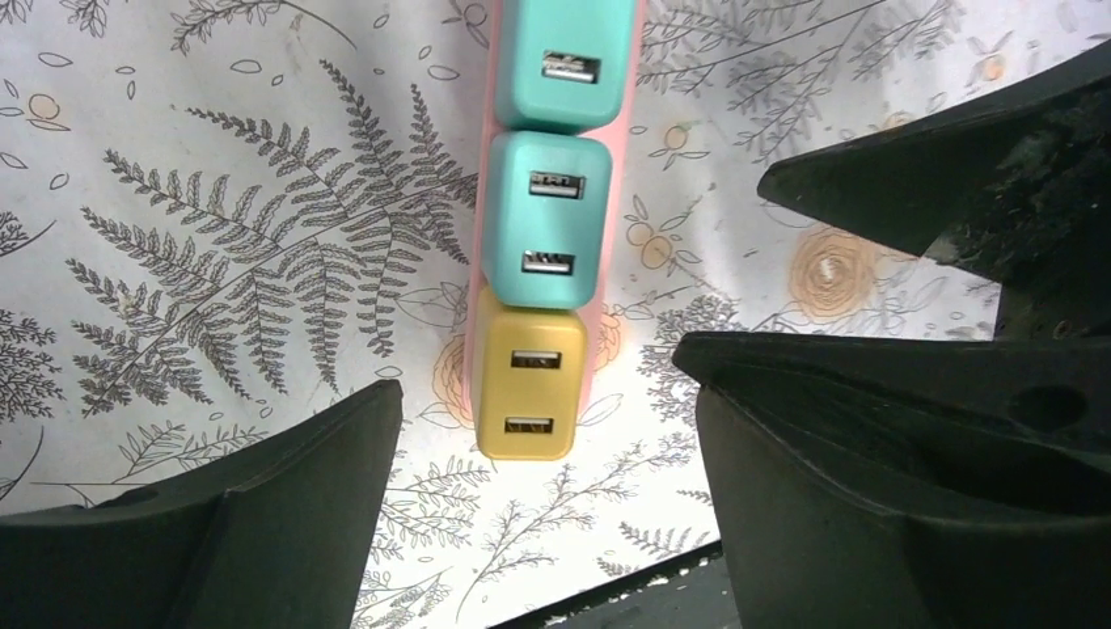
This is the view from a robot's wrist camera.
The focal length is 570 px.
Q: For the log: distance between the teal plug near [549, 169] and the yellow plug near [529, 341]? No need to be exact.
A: 4 cm.
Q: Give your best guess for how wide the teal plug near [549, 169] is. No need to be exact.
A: 3 cm.
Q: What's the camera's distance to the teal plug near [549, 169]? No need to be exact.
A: 13 cm.
